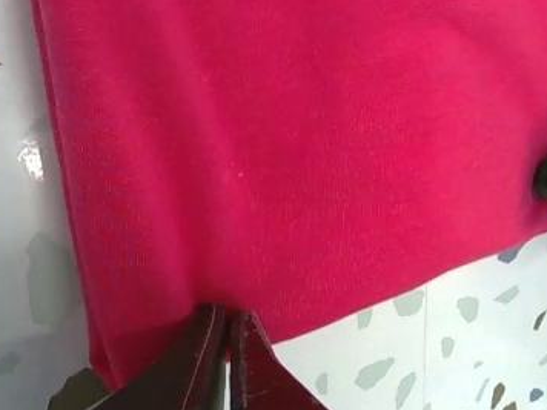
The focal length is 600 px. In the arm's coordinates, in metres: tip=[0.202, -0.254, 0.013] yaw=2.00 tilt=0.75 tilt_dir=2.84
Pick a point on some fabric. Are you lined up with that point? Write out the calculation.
Fabric: pixel (320, 59)
Spot straight below the gripper: (213, 309)
Error right in the picture: about 0.027 m
Error up in the picture: about 0.061 m
Picture right, in the arm's axes = (cos(yaw), sin(yaw)) = (cos(2.00), sin(2.00)) = (-0.416, 0.909)
Picture up, in the arm's axes = (-sin(yaw), cos(yaw)) = (-0.909, -0.416)
Move = error right * picture right + error up * picture up = 0.027 * (-0.416, 0.909) + 0.061 * (-0.909, -0.416) = (-0.067, -0.001) m
New position = tip + move = (0.202, -0.254) + (-0.067, -0.001) = (0.135, -0.255) m
Distance to move = sqrt((-0.067)^2 + (-0.001)^2) = 0.067 m
Lined up (within 0.02 m)? 0.067 >= 0.02, so no
